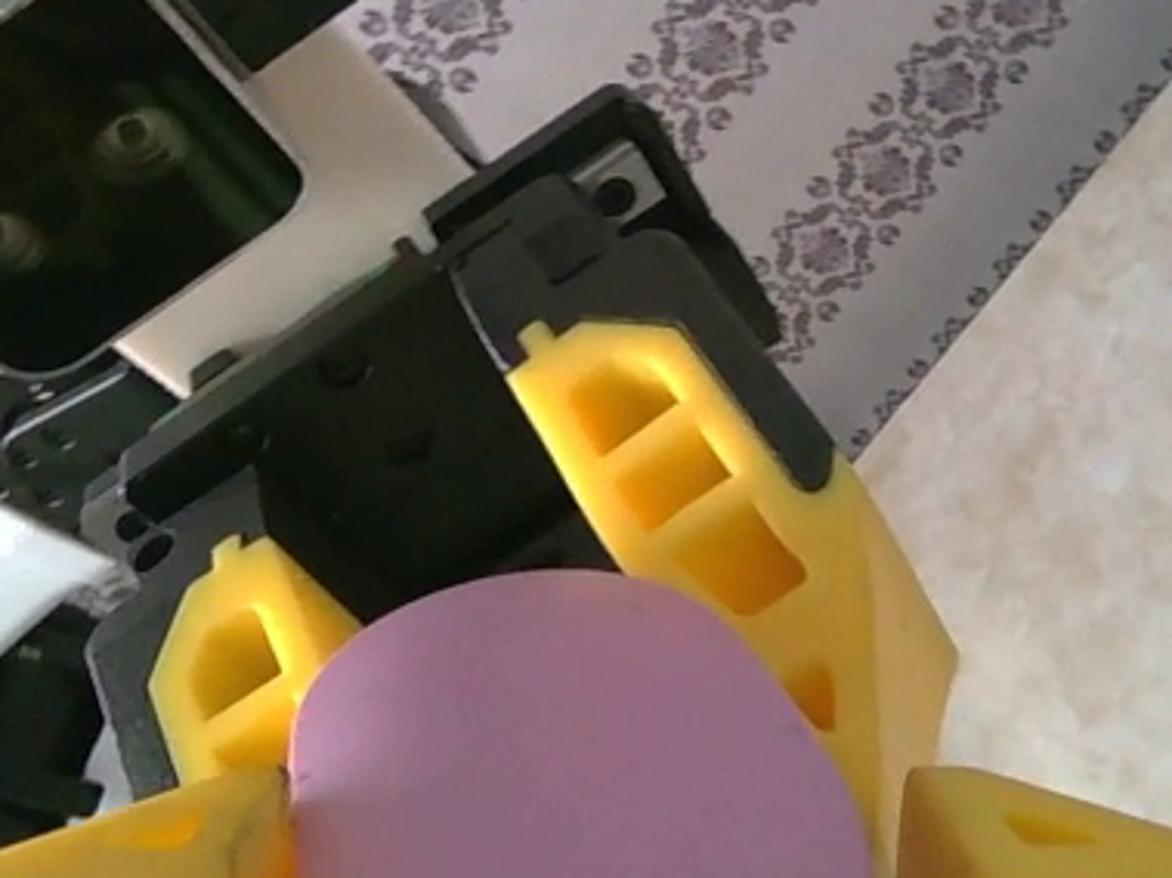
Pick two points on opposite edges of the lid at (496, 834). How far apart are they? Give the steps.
Real size ≈ 3.9 cm
Endpoints: (298, 834), (864, 834)
Apparent size = 864 - 298 = 566 px
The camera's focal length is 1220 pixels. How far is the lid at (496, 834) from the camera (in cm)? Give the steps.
Distance = focal length · real size / apparent size = 1220 · 3.9 / 566 = 8.4 cm
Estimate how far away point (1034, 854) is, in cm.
7.4
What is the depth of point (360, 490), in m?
0.17
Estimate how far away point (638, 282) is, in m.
0.14
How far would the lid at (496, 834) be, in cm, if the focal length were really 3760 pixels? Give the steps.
Distance = focal length · real size / apparent size = 3760 · 3.9 / 566 = 25.9 cm
